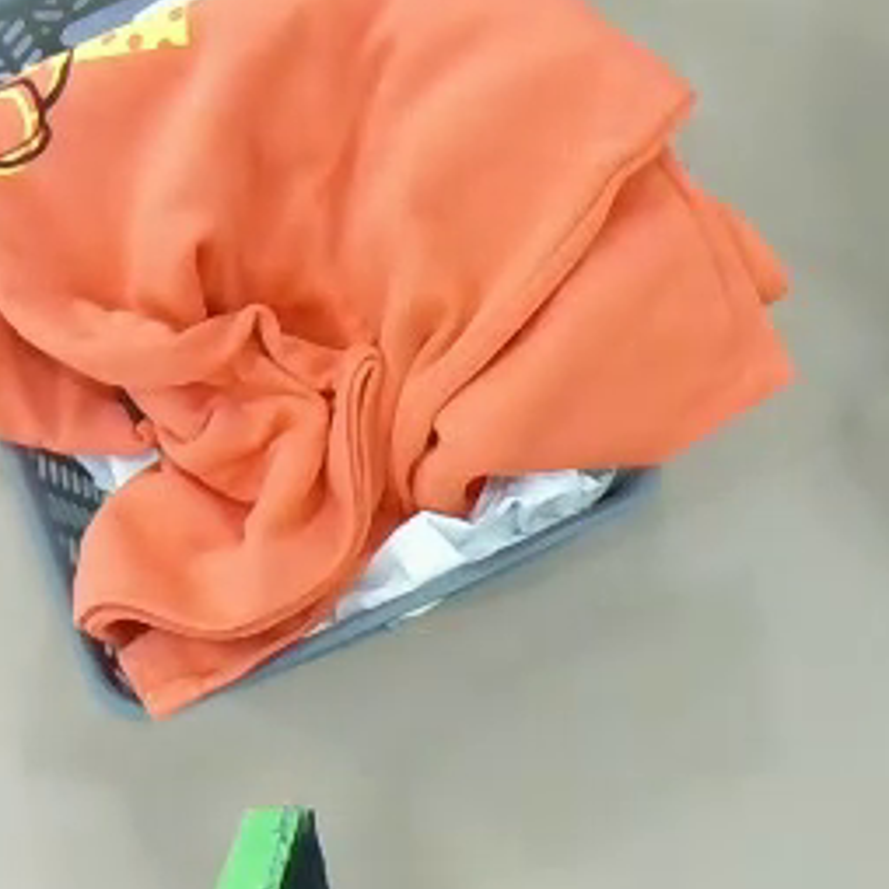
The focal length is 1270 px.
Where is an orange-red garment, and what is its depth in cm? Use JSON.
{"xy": [348, 232], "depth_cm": 43.7}
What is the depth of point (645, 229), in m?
0.417
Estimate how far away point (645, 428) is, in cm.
43.4
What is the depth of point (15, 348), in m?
0.424
